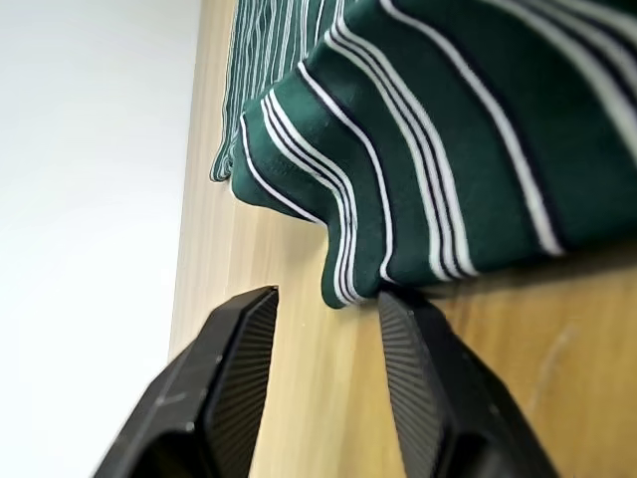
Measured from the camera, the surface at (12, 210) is 51.7 cm away.
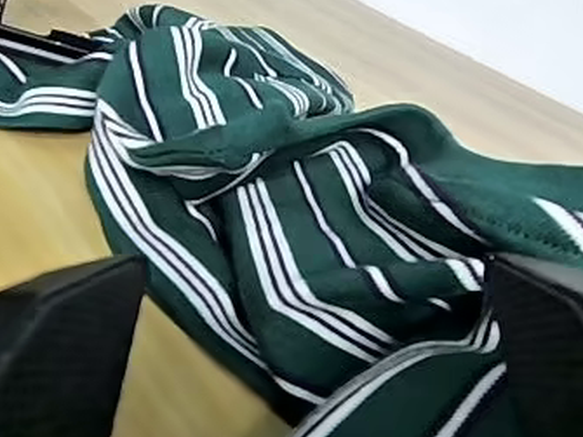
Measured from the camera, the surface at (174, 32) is 20.6 cm away.
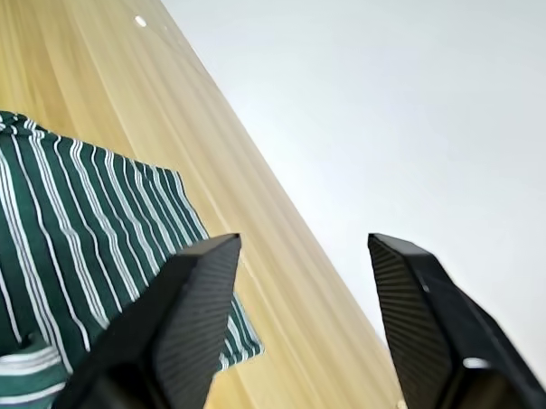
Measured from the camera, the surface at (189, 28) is 80.1 cm away.
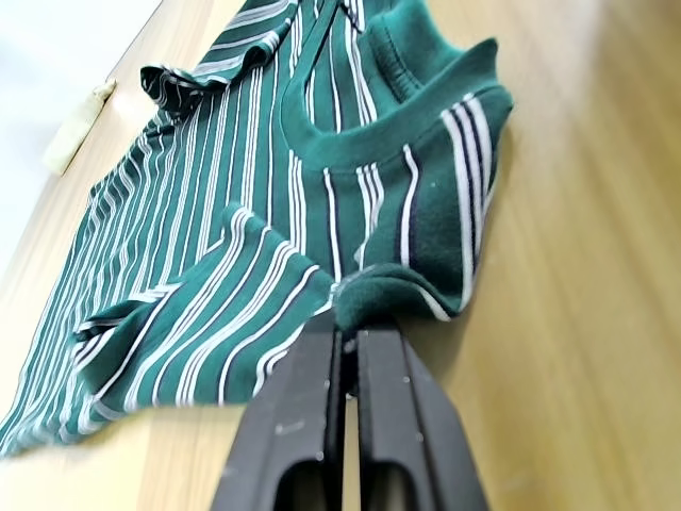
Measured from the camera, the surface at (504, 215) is 10.6 cm away.
